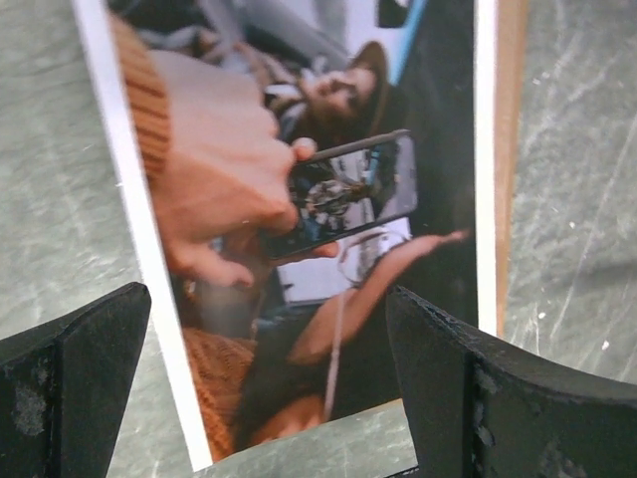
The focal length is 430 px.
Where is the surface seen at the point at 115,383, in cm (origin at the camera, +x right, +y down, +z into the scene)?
(-5.7, 4.1, 11.7)

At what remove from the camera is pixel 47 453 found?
8.2 centimetres

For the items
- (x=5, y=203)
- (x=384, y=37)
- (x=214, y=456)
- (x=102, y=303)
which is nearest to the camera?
(x=102, y=303)

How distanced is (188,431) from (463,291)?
0.884ft

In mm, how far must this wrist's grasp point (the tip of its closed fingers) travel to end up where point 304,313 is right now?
213

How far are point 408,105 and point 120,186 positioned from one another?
0.22 metres

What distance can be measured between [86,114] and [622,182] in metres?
0.48

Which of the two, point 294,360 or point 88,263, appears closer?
point 88,263

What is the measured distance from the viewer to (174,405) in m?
0.34

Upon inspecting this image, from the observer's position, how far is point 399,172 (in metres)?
0.35

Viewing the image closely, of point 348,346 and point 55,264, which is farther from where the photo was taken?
point 348,346

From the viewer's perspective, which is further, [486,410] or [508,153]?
[508,153]

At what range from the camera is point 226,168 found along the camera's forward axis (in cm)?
30.4

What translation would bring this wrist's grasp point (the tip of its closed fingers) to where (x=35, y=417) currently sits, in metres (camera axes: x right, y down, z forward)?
(-0.036, 0.016, -0.071)

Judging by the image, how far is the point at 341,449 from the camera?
41.3 cm

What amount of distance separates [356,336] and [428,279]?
0.266ft

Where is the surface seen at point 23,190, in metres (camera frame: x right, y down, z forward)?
(-0.195, -0.032, 0.268)

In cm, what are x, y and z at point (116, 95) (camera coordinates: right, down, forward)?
(-13.0, -9.3, 26.6)

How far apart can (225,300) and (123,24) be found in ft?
0.66

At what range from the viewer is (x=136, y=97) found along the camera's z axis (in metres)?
0.27

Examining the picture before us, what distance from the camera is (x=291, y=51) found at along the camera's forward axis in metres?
0.30

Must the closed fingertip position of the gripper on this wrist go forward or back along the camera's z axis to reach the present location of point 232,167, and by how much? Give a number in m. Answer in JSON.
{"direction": "forward", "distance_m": 0.157}

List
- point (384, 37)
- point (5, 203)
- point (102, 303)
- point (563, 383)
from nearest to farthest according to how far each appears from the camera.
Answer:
1. point (563, 383)
2. point (102, 303)
3. point (5, 203)
4. point (384, 37)

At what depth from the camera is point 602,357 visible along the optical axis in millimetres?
501

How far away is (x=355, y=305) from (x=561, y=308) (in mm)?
236

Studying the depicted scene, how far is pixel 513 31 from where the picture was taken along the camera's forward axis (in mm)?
354

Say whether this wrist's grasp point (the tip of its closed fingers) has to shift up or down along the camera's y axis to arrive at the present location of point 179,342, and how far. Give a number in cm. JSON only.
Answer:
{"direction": "down", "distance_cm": 6.1}
